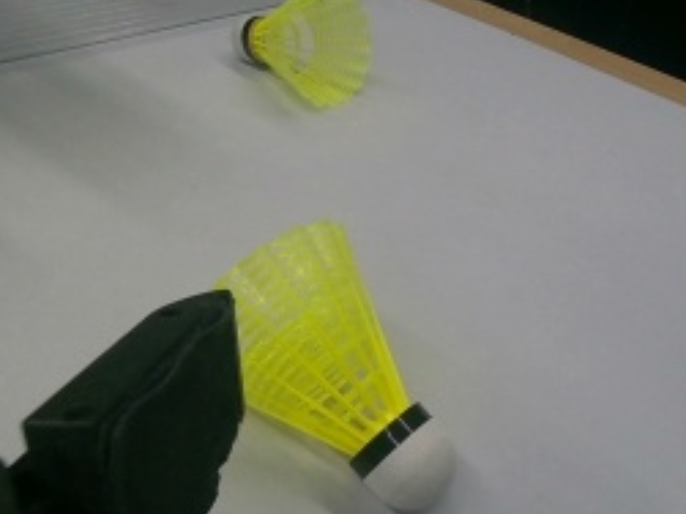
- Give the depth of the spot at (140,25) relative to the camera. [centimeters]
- approximately 40.8 cm
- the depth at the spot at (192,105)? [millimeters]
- approximately 337 mm
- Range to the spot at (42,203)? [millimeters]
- approximately 269 mm
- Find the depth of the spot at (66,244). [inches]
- approximately 9.8 in
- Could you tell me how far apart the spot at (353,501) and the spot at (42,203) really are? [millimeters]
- approximately 185 mm
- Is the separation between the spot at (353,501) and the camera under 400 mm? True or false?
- true
